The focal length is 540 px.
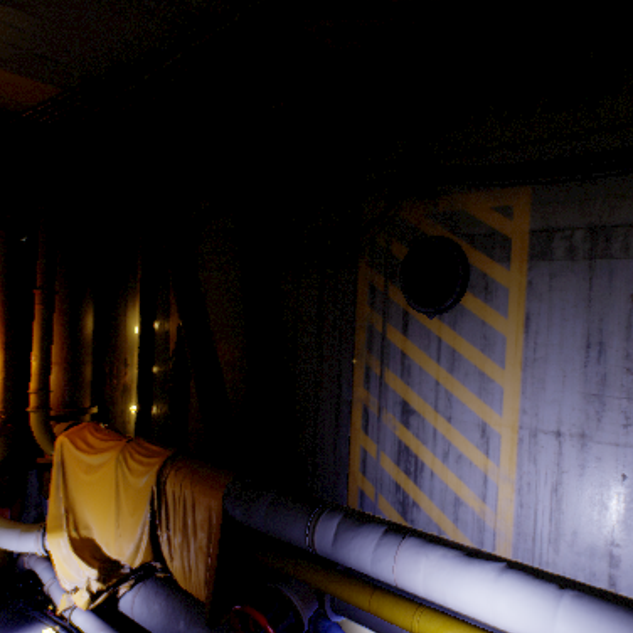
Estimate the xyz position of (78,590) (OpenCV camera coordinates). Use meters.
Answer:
(-3.15, 3.71, 7.57)

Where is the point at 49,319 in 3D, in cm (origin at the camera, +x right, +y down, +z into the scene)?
(-393, 7, 865)

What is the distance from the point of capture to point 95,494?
772 cm

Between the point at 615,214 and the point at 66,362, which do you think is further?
the point at 66,362

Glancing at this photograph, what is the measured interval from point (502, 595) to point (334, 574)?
186 centimetres

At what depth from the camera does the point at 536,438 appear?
15.8ft

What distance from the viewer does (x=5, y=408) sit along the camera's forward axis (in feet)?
28.8

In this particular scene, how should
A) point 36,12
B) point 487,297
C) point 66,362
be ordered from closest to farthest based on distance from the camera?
point 487,297, point 36,12, point 66,362

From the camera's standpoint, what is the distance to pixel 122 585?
24.0 feet

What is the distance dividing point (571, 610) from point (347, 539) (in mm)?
1983

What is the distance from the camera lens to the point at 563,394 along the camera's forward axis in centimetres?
465

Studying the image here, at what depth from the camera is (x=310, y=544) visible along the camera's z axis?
5.10 m

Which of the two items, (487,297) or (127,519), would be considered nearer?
(487,297)

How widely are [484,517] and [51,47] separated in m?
6.96

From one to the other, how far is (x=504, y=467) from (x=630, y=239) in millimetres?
2383

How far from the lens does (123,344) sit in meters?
10.1

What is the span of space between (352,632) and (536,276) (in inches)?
182

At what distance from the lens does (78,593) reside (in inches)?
290

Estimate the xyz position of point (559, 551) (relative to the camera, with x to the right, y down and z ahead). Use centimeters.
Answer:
(223, 215, 460)

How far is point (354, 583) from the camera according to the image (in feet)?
16.2

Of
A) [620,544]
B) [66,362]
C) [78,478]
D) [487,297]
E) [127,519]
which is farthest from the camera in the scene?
[66,362]

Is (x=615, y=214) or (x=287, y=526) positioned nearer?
(x=615, y=214)

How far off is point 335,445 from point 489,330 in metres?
2.45
